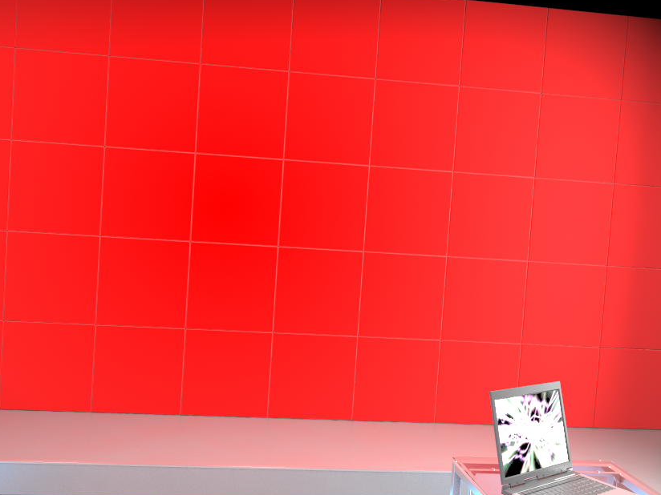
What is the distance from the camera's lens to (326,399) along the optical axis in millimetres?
4168

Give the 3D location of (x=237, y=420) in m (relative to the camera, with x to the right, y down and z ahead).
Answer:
(-0.53, 0.99, 4.02)

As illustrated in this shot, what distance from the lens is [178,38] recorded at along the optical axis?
3929 millimetres

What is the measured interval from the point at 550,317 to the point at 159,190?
7.99ft

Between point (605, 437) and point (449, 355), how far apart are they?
1019 millimetres

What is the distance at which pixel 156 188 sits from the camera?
396 cm

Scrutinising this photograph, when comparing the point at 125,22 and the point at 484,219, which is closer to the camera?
the point at 125,22

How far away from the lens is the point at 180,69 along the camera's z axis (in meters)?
3.94

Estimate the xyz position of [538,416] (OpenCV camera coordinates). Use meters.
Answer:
(0.63, 0.51, 2.19)

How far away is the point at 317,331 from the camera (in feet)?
13.6

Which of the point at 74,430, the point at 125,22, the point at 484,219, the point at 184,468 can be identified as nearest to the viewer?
the point at 184,468

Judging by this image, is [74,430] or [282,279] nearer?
[74,430]

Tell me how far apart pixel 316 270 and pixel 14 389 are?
1.82 meters

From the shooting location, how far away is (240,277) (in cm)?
405

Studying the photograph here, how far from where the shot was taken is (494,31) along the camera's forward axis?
165 inches

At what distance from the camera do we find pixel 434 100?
4.16m

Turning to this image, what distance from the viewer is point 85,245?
12.8 feet

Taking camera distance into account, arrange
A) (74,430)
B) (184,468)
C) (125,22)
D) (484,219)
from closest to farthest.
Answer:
(184,468) < (74,430) < (125,22) < (484,219)

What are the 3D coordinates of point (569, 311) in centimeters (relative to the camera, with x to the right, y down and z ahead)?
(145, 39, 436)

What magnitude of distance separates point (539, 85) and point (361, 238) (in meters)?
1.39

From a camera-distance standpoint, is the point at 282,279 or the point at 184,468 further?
the point at 282,279

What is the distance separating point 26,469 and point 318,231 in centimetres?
195

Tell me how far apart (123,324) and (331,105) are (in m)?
1.72
